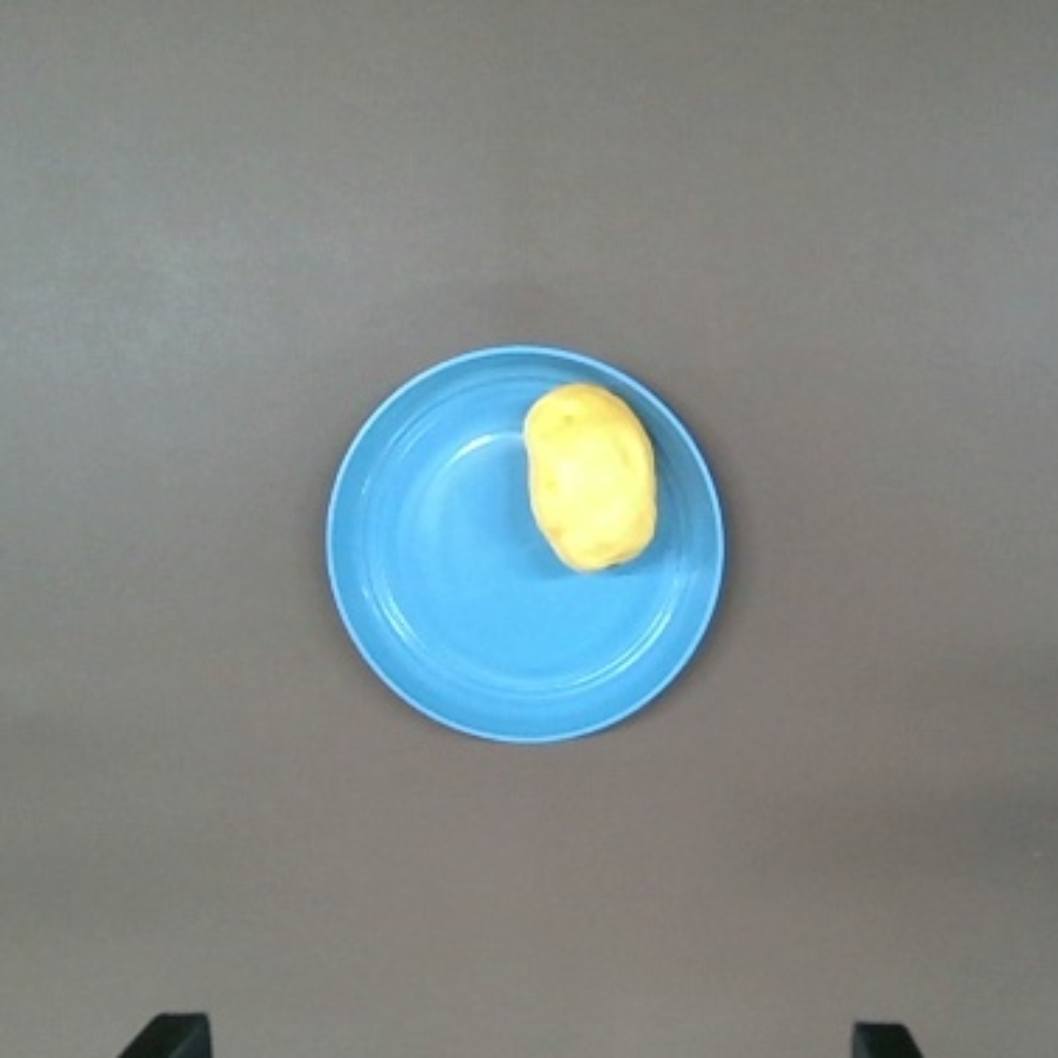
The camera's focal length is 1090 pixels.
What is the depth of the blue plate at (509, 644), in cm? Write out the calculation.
True size ~ 20.2 cm
Edges: (526, 346), (526, 742)
Size in the image = 742 - 346 = 396 px
Distance from the camera = focal length * true size / size in the image = 1090 * 20.2 / 396 = 55.6 cm
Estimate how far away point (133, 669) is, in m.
0.589
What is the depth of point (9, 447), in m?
0.567
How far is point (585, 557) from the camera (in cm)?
52.5
